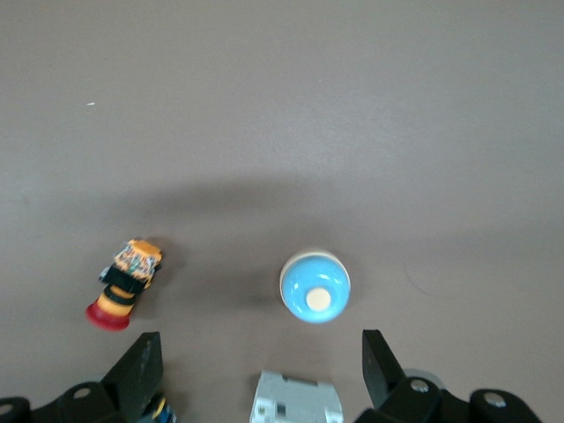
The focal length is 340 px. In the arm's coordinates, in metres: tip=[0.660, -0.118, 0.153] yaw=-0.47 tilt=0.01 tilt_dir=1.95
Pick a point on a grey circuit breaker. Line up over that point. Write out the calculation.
Grey circuit breaker: pixel (294, 401)
Going straight down, the gripper lands at: (272, 258)
Gap right in the picture ≈ 0.020 m
Gap up in the picture ≈ -0.120 m
Picture right, in the arm's axes = (cos(yaw), sin(yaw)) = (cos(-0.47), sin(-0.47)) = (0.892, -0.453)
Picture up, in the arm's axes = (-sin(yaw), cos(yaw)) = (0.453, 0.892)
Move = gap right · picture right + gap up · picture up = 0.020 · (0.892, -0.453) + (-0.120) · (0.453, 0.892) = (-0.037, -0.116) m
Goal = tip + move = (0.660, -0.118) + (-0.037, -0.116) = (0.623, -0.234) m
Length of the move = √((-0.037)² + (-0.116)²) = 0.122 m
Already lined up (within 0.02 m)? 0.122 ≥ 0.02, so no
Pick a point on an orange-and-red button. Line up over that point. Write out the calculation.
Orange-and-red button: pixel (122, 283)
Going straight down, the gripper lands at: (272, 258)
Gap right in the picture ≈ -0.128 m
Gap up in the picture ≈ -0.013 m
Picture right, in the arm's axes = (cos(yaw), sin(yaw)) = (cos(-0.47), sin(-0.47)) = (0.892, -0.453)
Picture up, in the arm's axes = (-sin(yaw), cos(yaw)) = (0.453, 0.892)
Move = gap right · picture right + gap up · picture up = -0.128 · (0.892, -0.453) + (-0.013) · (0.453, 0.892) = (-0.120, 0.046) m
Goal = tip + move = (0.660, -0.118) + (-0.120, 0.046) = (0.540, -0.072) m
Length of the move = √((-0.120)² + 0.046²) = 0.129 m
Already lined up (within 0.02 m)? 0.129 ≥ 0.02, so no
